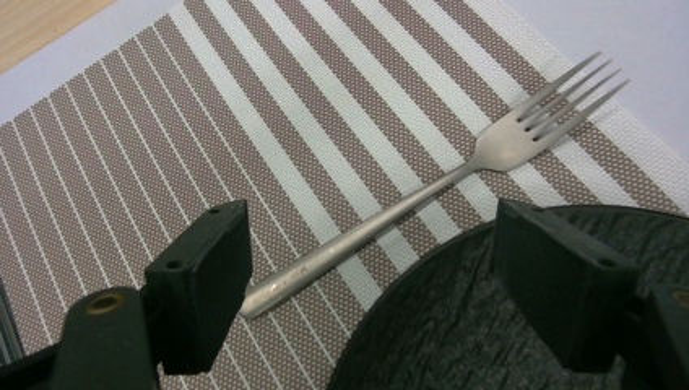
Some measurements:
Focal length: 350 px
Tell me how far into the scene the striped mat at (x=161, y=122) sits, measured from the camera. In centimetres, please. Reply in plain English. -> From the lens, the striped mat at (x=161, y=122) is about 19.9 centimetres away.
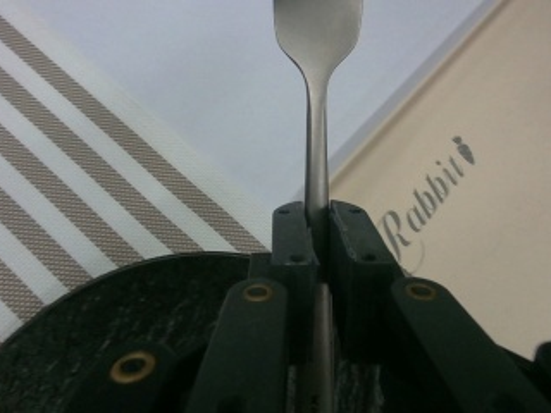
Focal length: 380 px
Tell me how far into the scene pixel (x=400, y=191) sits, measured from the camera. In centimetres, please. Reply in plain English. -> From the lens, pixel (x=400, y=191) is about 21.6 centimetres away.
